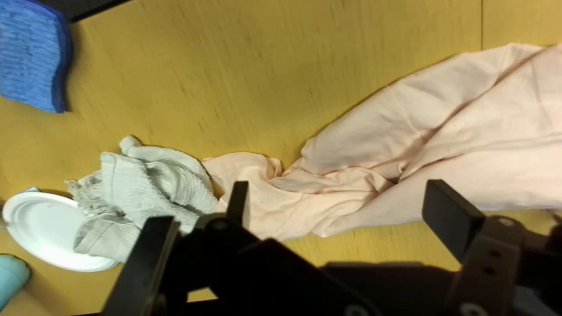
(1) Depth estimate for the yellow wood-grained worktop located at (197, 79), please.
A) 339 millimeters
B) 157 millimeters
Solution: A
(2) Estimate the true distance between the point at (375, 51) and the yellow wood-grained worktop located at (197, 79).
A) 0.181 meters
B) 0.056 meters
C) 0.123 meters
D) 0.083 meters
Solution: A
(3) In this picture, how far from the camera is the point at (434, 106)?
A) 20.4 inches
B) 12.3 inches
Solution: B
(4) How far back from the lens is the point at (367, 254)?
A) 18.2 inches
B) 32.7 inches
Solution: A
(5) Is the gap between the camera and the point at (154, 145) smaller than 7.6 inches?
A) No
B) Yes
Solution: A
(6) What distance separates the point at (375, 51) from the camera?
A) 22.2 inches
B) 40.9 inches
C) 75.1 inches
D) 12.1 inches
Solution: D
